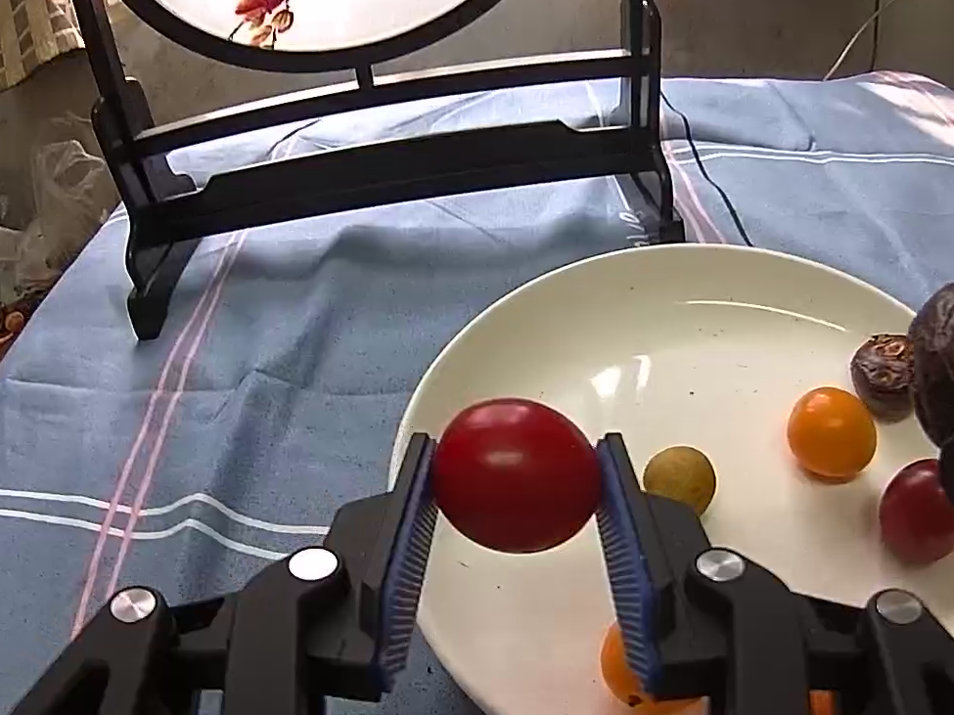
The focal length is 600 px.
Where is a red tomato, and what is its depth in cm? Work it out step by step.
Location: (514, 474)
Edge pixels: (431, 475), (600, 475)
Size in pixels = 600 - 431 = 169 px
True size ≈ 3.1 cm
Depth = focal length · true size / size in pixels = 600 · 3.1 / 169 = 11.0 cm
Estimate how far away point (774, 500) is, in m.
0.215
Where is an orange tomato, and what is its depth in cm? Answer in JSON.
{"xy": [829, 422], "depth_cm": 20.8}
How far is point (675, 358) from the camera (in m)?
0.280
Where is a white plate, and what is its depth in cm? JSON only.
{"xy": [694, 342], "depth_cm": 28.5}
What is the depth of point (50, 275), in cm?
90.7
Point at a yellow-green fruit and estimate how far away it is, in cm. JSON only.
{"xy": [682, 474], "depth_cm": 20.5}
